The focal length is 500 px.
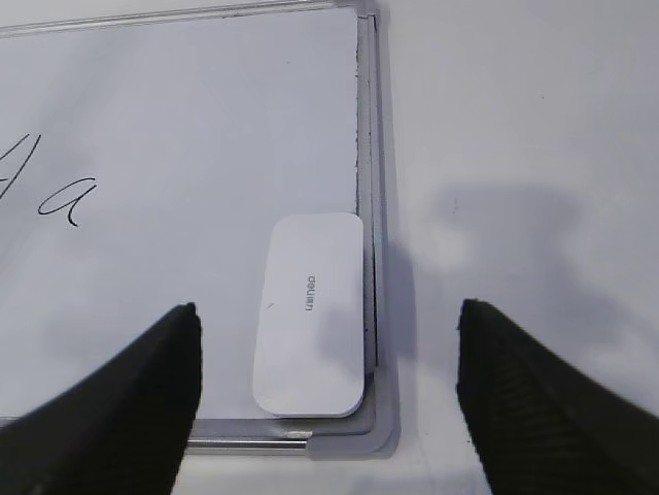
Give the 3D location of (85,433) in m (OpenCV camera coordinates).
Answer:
(-0.034, 0.028, 0.070)

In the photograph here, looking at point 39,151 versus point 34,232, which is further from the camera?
point 39,151

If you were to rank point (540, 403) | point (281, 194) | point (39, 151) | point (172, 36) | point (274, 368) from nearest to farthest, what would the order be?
point (540, 403), point (274, 368), point (281, 194), point (39, 151), point (172, 36)

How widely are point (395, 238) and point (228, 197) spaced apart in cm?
13.3

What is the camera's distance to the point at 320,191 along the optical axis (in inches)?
15.02

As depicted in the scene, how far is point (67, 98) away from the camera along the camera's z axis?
0.483 metres

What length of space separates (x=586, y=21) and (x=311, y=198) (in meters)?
0.320

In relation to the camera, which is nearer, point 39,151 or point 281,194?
point 281,194

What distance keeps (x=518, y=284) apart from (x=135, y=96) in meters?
0.373

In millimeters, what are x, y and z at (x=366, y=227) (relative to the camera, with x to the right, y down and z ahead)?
(24, -1, 357)

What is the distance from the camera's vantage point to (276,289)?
303 mm

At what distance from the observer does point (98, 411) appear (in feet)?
0.249

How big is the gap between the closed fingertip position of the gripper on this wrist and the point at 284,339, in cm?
16.8

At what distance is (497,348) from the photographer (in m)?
0.095

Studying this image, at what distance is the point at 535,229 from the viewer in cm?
35.3

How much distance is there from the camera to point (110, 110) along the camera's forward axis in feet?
1.530

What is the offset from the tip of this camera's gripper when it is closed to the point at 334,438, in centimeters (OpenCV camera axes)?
(0.2, 8.7, 15.0)

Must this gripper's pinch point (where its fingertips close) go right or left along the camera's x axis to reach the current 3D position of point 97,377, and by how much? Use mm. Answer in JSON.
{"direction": "left", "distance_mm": 38}

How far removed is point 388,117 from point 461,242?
5.42 inches

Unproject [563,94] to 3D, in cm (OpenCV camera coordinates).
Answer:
(19.3, -11.2, 42.4)

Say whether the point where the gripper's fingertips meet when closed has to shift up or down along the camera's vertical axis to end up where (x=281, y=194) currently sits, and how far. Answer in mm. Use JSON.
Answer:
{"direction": "up", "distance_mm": 52}

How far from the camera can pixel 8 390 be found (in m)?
0.315

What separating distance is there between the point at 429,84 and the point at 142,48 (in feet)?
0.960

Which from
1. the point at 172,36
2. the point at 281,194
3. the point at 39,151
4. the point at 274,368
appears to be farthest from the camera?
the point at 172,36

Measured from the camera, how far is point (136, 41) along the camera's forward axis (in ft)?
1.725

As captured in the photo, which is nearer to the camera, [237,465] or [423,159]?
[237,465]

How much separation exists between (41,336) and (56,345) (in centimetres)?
1.4
